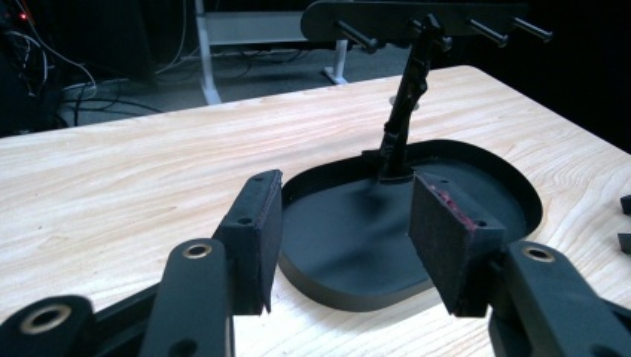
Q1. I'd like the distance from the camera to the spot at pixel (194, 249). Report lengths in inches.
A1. around 2.7 in

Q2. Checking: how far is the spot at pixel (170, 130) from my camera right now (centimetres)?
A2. around 41.3 cm

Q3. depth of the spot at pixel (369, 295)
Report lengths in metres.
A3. around 0.246 m

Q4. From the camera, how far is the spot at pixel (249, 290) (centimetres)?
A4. around 7.6 cm

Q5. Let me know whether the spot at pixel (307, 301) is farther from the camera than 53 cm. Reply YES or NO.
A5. NO

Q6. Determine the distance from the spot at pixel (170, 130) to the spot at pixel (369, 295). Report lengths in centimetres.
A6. around 32.1 cm

